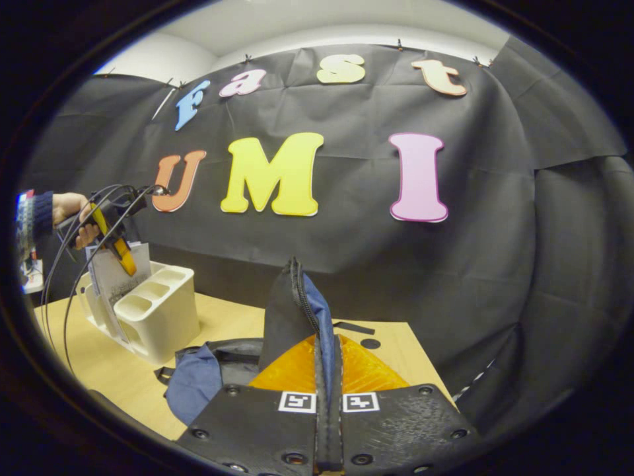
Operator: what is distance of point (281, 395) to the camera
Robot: approximately 6.0 cm
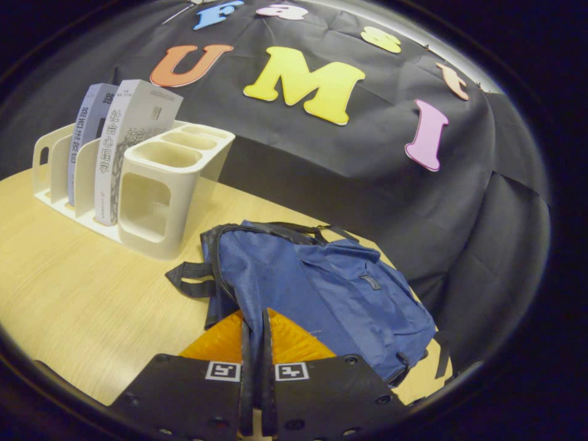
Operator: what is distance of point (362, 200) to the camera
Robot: approximately 66.8 cm
